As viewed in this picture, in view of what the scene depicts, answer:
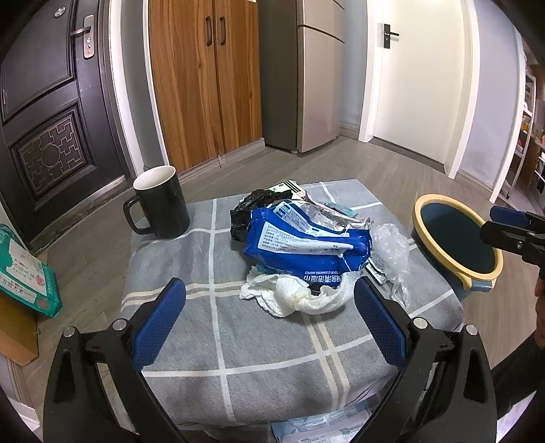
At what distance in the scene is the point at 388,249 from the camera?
27.1 centimetres

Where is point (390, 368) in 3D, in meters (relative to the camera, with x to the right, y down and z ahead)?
(0.148, 0.179, 0.180)

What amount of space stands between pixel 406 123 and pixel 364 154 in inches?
24.04

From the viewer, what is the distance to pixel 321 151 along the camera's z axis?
122.4 centimetres

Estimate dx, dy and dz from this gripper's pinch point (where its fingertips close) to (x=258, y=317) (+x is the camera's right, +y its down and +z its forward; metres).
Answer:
(-0.014, 0.083, 0.116)

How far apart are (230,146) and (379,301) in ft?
3.448

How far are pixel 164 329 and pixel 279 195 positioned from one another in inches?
10.30

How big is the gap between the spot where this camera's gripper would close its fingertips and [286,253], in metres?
0.112

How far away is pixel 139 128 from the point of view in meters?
0.805

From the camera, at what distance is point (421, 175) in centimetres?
104.7

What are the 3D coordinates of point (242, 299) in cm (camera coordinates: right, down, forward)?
(-3.7, 10.1, 26.7)

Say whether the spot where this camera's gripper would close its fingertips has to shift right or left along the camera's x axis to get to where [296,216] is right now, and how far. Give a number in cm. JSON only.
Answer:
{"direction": "right", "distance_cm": 3.3}

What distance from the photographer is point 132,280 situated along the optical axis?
284 millimetres

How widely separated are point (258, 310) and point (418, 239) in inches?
12.43

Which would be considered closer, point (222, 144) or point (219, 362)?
point (219, 362)

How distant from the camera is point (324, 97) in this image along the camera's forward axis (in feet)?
3.484

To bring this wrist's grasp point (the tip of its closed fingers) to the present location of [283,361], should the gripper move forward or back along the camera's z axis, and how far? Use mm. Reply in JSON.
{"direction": "forward", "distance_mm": 70}

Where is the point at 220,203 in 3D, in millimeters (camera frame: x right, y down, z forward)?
(-105, -43, 435)

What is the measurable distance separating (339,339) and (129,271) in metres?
0.350

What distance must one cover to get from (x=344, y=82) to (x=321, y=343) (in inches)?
63.94

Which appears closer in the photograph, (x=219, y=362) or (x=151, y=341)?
(x=151, y=341)

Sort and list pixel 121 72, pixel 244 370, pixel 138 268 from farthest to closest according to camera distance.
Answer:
pixel 121 72
pixel 138 268
pixel 244 370

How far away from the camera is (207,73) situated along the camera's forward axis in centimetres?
70.0

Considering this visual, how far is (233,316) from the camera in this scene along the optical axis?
0.246 m

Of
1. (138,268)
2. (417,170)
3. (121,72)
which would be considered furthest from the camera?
(417,170)

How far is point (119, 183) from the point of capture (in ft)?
3.353

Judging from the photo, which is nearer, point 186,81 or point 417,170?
point 186,81
